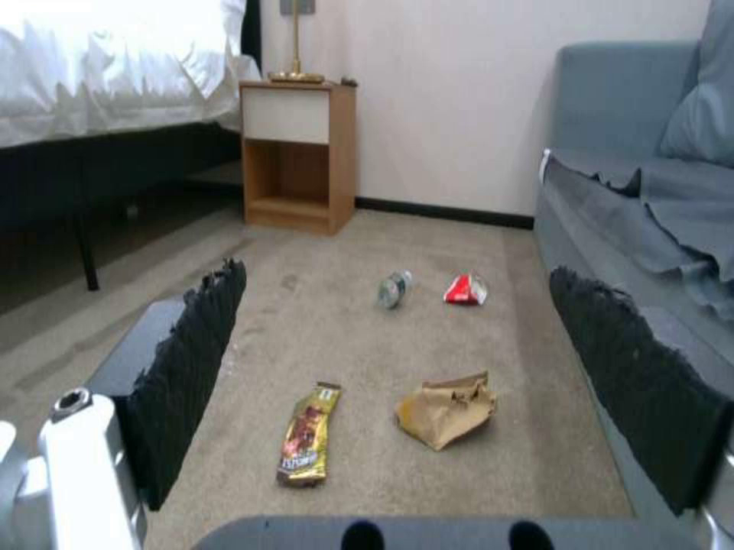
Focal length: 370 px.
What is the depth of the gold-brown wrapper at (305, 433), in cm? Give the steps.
Real span ≈ 7.3 cm
Endpoints: (287, 430), (328, 437)
Span in pixels = √((328 - 287)² + (437 - 430)²) = 42 px
Depth = focal length × real span / span in pixels = 370 × 7.3 / 42 = 64.3 cm
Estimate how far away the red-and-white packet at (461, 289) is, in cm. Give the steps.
Real span ≈ 12.3 cm
Endpoints: (447, 289), (487, 289)
Span in pixels = 487 - 447 = 40 px
Depth = focal length × real span / span in pixels = 370 × 12.3 / 40 = 113.8 cm
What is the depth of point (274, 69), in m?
1.817
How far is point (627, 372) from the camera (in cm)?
8.9
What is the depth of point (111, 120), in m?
0.988
